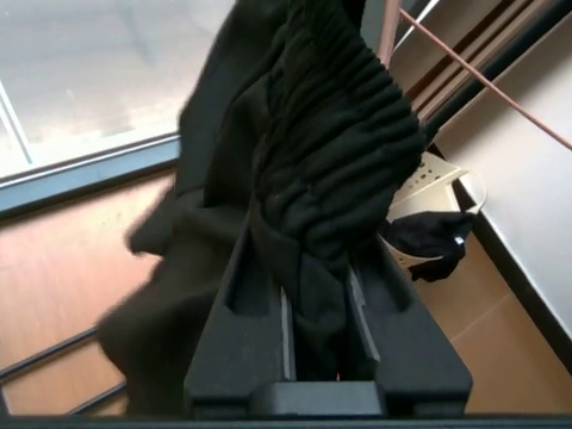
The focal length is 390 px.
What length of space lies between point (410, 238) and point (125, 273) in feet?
2.943

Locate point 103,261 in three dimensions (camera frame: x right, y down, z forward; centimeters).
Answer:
(-52.0, 13.3, 108.0)

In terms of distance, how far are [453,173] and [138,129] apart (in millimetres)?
1021

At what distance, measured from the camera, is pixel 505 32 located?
1.085 meters

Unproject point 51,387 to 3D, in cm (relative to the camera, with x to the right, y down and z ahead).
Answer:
(-59.2, 43.9, 95.2)

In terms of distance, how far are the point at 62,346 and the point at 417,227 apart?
1105 millimetres

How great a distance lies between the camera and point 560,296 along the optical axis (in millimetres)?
1463

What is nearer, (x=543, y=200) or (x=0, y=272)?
(x=0, y=272)

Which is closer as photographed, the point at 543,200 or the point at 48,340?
the point at 48,340

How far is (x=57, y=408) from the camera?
942 millimetres

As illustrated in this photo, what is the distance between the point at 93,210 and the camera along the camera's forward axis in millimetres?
1103

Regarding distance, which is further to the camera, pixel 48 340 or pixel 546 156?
pixel 546 156

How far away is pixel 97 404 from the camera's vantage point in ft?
3.196

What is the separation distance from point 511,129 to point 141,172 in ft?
4.270

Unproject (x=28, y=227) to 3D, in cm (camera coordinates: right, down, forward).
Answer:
(-70.3, 3.4, 102.6)

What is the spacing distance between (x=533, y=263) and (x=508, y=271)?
12.0 centimetres

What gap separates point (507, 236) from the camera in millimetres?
1587

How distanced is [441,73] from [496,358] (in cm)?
104.1

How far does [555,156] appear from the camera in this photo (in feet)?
4.419

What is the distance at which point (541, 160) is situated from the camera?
4.549 feet

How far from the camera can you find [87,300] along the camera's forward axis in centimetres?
103.7
